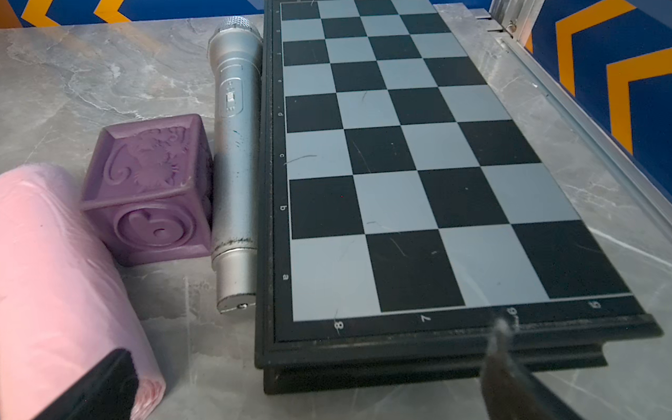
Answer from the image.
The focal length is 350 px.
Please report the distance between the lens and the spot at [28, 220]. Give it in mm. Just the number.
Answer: 157
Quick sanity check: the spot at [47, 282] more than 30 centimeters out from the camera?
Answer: no
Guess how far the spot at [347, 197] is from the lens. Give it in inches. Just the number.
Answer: 7.3
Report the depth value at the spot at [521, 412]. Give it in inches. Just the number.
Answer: 3.4
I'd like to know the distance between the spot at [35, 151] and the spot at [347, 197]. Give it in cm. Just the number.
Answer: 24.1
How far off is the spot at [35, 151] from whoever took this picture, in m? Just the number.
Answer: 0.245
